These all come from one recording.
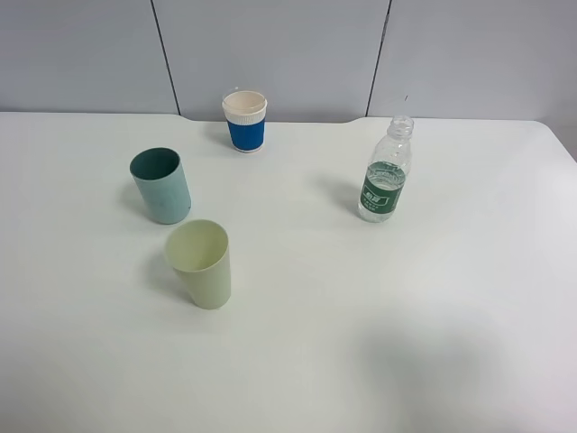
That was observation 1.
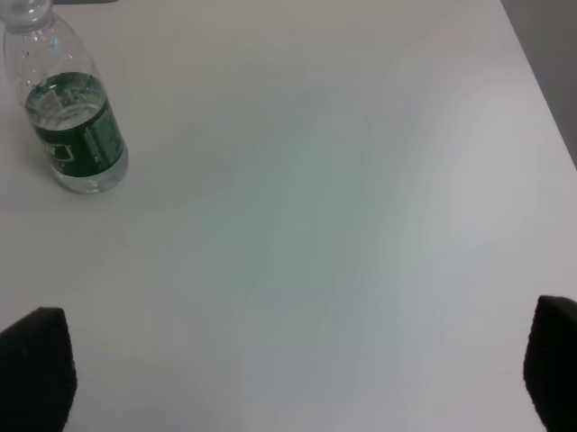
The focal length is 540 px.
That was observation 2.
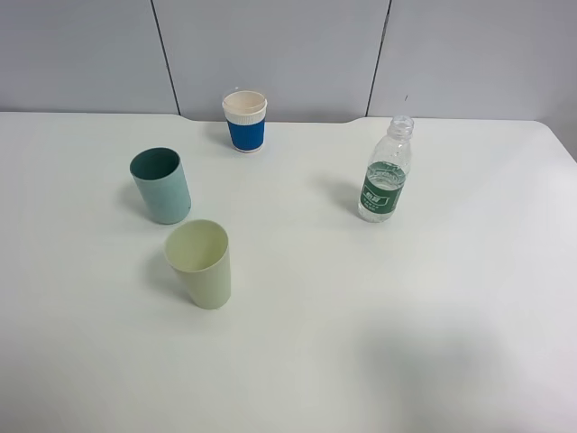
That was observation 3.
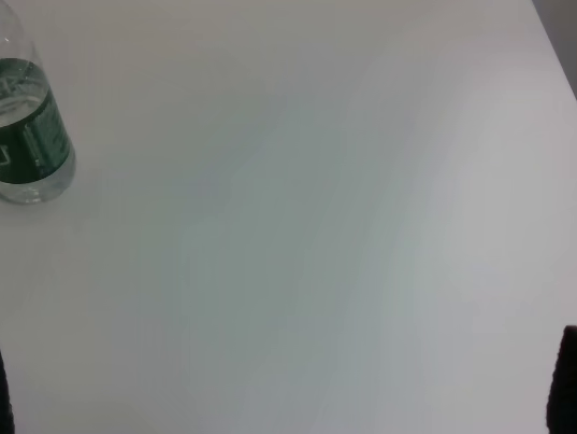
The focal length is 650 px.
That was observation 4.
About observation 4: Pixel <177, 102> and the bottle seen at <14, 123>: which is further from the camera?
pixel <177, 102>
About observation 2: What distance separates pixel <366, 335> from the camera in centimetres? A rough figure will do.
34 centimeters
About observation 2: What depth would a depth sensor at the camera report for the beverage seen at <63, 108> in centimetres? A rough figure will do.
35 centimeters
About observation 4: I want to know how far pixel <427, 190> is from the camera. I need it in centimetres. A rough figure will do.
44 centimeters
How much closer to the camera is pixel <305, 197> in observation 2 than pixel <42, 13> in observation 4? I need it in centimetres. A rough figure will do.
13 centimeters
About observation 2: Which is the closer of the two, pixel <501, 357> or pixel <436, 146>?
pixel <501, 357>
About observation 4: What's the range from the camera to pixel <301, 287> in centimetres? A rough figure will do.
39 centimeters
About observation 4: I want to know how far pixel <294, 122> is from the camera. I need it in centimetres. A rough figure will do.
47 centimeters
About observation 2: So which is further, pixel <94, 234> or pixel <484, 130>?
pixel <484, 130>
